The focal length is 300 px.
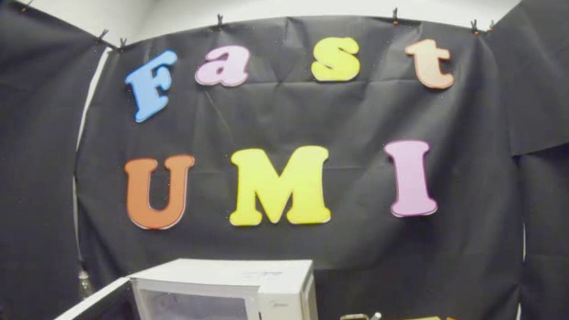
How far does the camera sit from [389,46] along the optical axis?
110.2 centimetres

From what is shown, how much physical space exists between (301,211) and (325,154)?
23.6 cm

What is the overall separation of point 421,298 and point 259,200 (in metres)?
0.685

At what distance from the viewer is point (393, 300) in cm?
82.9

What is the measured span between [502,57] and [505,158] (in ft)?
1.634

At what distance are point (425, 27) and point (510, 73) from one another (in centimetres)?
45.3

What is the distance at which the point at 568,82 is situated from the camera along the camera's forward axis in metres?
0.538

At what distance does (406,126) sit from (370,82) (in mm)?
244

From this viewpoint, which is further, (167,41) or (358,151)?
(167,41)

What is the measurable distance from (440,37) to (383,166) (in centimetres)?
74.4

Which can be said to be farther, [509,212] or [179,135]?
[179,135]

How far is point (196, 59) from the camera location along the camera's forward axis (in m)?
1.220

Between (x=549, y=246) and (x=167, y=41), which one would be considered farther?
(x=167, y=41)

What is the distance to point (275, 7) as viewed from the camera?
137.1cm

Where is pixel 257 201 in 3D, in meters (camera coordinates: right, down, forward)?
(-0.095, 0.161, 1.017)

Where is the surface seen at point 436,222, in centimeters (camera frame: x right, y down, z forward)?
(50.8, 23.3, 87.5)

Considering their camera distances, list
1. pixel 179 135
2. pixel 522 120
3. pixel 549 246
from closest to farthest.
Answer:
pixel 549 246 → pixel 522 120 → pixel 179 135

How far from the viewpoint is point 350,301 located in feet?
2.809

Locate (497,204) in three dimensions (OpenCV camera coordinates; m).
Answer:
(0.732, 0.152, 0.813)

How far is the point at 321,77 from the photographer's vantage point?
1.104 m

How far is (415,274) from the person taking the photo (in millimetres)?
839

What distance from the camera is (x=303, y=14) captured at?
1.355 meters

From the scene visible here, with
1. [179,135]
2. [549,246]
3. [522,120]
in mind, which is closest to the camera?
[549,246]
